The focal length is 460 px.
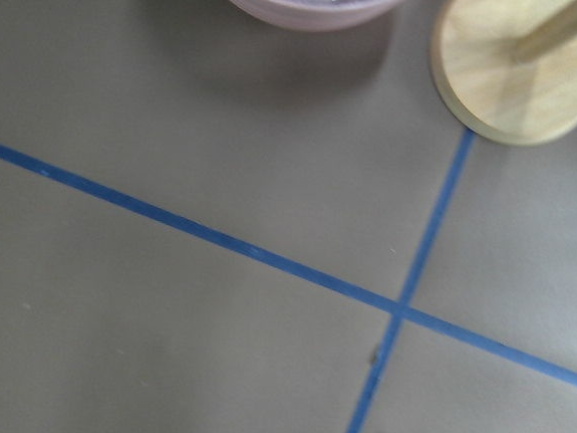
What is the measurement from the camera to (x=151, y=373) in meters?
0.335

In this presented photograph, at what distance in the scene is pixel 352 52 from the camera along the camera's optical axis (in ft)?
1.208

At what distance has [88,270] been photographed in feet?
1.102

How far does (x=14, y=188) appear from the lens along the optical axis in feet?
1.099

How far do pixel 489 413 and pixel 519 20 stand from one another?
0.313m

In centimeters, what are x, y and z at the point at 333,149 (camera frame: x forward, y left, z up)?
(36.1, -3.5, 5.2)

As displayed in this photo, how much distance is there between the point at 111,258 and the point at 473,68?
31.3 cm

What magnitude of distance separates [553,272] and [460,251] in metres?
0.081

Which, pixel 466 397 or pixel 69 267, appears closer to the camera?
pixel 69 267

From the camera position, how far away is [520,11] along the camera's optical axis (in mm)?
372

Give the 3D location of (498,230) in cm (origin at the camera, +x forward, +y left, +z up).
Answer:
(37.0, -16.8, -1.1)

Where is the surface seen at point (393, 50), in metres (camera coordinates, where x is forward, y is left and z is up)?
(0.372, -0.085, 0.133)

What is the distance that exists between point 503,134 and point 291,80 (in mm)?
173

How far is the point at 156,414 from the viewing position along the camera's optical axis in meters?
0.333

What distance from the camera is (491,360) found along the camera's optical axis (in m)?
0.362

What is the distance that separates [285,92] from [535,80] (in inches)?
7.92

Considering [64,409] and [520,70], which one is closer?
[64,409]

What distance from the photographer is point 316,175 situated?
1.175ft

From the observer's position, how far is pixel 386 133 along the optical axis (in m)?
0.366

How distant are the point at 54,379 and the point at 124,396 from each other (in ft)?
0.164

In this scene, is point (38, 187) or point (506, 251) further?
point (506, 251)
